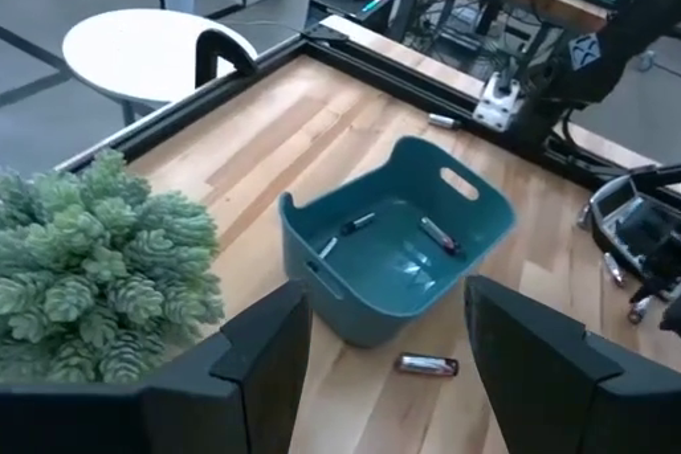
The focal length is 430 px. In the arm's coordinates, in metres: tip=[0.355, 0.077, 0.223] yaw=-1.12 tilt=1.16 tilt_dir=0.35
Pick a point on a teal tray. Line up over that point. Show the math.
Teal tray: at (395, 250)
Spot straight below the gripper: below the image
Offset right in the image ≈ 0.083 m
Offset up in the image ≈ 0.232 m
Image right, in the arm's axes = (cos(yaw), sin(yaw)) = (cos(-1.12), sin(-1.12)) = (0.436, -0.900)
Image up, in the arm's axes = (-sin(yaw), cos(yaw)) = (0.900, 0.436)
Move = offset right × image right + offset up × image up = 0.083 × (0.436, -0.900) + 0.232 × (0.900, 0.436) = (0.245, 0.026) m
Target = tip + move = (0.355, 0.077) + (0.245, 0.026) = (0.600, 0.103) m
Length of the move = √(0.245² + 0.026²) = 0.246 m
Lined up to begin with (within 0.02 m)? 0.246 ≥ 0.02, so no
